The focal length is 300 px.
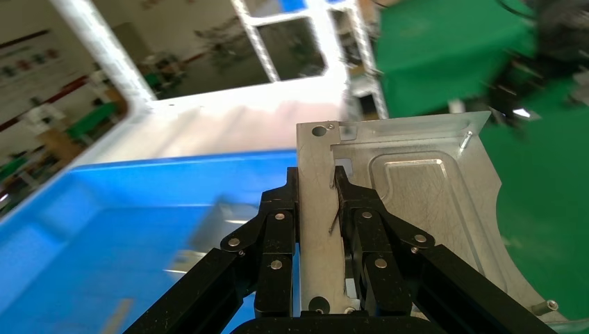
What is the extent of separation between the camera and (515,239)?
1.515ft

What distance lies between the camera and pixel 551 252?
1.409 ft

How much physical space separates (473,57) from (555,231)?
899 millimetres

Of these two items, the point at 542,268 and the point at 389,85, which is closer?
the point at 542,268

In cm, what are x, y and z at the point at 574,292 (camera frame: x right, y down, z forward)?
(35.6, 15.5, 38.3)

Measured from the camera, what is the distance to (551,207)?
1.573ft

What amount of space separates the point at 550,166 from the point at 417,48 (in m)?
0.814

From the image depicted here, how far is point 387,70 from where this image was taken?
122.2 cm

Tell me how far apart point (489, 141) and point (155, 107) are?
796mm

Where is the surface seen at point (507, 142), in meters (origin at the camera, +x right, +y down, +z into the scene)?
(0.438, -0.059, 0.618)

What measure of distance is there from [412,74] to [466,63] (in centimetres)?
19.6

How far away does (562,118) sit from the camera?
0.610 m

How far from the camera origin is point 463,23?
121.4cm

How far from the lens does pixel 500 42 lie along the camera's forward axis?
107.8 centimetres

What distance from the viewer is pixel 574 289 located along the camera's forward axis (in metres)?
0.386

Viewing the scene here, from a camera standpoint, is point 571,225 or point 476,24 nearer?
point 571,225

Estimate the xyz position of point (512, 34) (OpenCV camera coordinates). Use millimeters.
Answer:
(766, -479, 1053)

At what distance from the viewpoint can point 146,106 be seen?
30.73 inches

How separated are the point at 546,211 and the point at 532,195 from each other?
38 mm

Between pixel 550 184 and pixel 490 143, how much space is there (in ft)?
0.470
